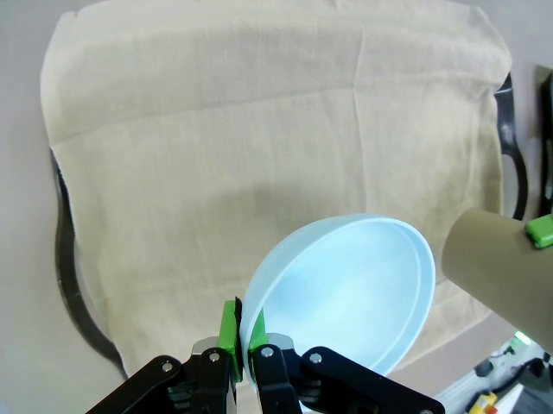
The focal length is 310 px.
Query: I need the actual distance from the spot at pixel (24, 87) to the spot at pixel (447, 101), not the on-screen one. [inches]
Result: Close to 13 inches.
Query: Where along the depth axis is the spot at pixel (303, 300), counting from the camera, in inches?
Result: 6 inches or so.
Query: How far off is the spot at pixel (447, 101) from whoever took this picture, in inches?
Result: Roughly 9 inches from the viewpoint.
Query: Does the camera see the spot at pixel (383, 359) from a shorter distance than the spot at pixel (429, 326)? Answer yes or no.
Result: Yes.
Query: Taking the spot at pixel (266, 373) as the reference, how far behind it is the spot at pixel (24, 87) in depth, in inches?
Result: I'd say 2 inches.
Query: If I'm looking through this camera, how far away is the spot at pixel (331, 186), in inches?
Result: I'd say 9 inches.
